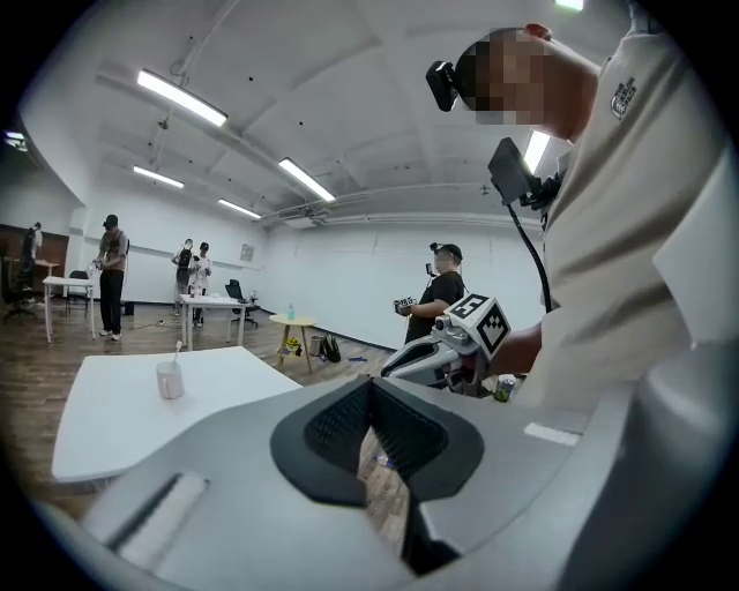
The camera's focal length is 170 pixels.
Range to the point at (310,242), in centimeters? The camera sees the point at (310,242) at a depth of 490.1 cm.
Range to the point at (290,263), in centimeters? The camera sees the point at (290,263) at a depth of 516.1 cm.
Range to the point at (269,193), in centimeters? The camera sees the point at (269,193) at a depth of 399.3 cm.
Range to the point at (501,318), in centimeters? The camera sees the point at (501,318) at a depth of 21.5 cm.
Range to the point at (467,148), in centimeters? The camera sees the point at (467,148) at a depth of 225.0 cm.
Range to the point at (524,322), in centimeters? The camera sees the point at (524,322) at a depth of 265.6 cm.
